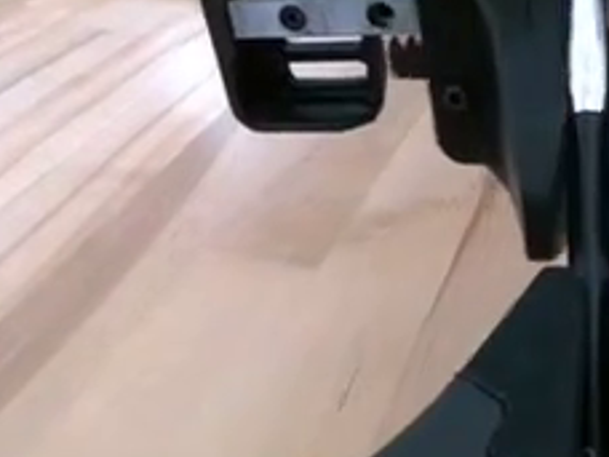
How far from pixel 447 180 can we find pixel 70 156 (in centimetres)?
16.8

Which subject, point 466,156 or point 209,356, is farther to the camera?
point 209,356

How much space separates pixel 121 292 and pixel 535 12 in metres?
0.233

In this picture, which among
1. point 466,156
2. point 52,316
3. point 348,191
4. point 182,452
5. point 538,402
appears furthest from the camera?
point 348,191

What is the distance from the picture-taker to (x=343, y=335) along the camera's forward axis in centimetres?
30.3

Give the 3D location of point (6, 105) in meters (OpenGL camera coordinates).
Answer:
(-0.140, 0.061, -0.464)

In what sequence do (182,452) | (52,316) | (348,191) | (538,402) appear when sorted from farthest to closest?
(348,191) → (52,316) → (182,452) → (538,402)

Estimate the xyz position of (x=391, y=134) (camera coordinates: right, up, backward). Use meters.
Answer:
(0.041, 0.044, -0.411)

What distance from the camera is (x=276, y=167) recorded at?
39.6 centimetres

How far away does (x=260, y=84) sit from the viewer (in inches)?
8.50

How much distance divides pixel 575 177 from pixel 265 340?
20.4cm

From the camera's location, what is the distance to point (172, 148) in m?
0.417

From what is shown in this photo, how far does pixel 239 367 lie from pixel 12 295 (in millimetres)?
94

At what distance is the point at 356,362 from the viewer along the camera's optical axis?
0.291 meters

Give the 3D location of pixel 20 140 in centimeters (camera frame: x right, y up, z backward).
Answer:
(-12.5, 4.1, -43.4)

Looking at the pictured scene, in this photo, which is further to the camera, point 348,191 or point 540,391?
point 348,191

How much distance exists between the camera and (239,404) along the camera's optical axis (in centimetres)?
28.3

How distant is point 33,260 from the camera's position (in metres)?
0.356

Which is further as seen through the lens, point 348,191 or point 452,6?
point 348,191

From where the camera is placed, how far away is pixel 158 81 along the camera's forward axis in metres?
0.477

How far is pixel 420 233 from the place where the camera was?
347mm

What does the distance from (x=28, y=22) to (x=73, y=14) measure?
0.025 metres

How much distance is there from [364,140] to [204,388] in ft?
0.529
